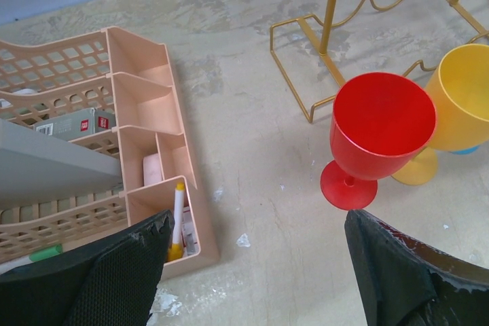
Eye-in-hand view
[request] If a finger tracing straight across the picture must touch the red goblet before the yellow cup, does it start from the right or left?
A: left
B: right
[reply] A: left
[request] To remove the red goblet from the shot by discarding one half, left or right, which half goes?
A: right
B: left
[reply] A: right
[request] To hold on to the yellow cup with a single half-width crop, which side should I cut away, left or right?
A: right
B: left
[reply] B: left
